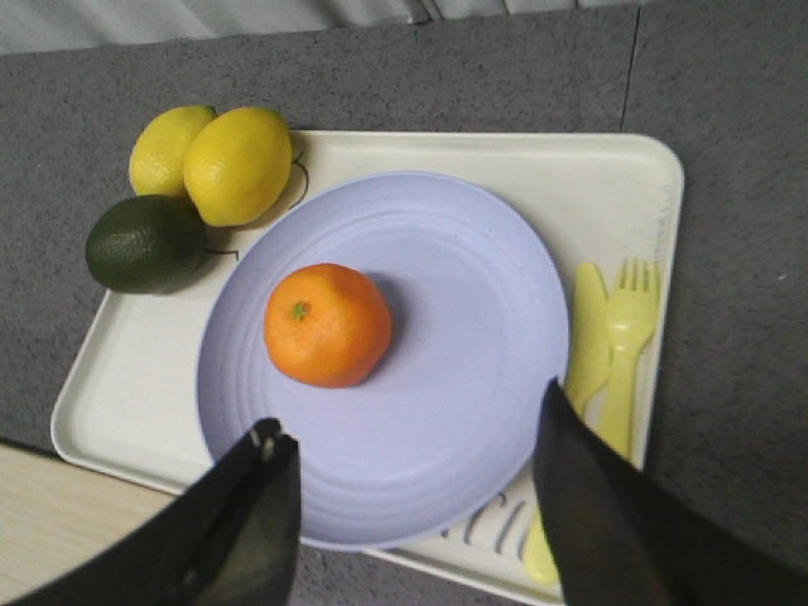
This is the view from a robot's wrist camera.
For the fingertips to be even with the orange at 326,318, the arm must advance 20 centimeters.
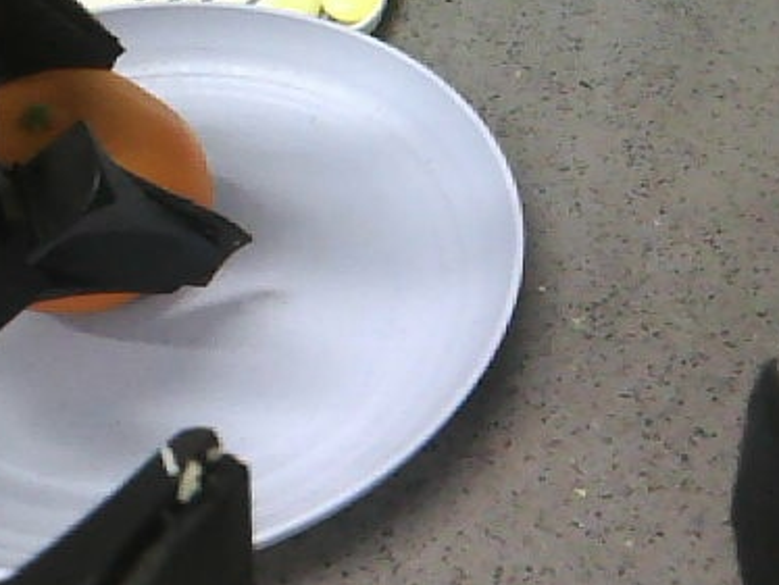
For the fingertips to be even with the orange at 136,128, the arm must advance 19 centimeters.
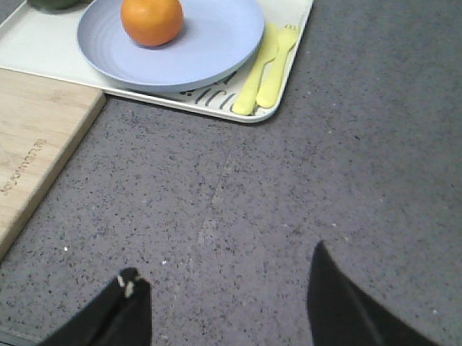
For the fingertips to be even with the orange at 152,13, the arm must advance 41 centimeters.
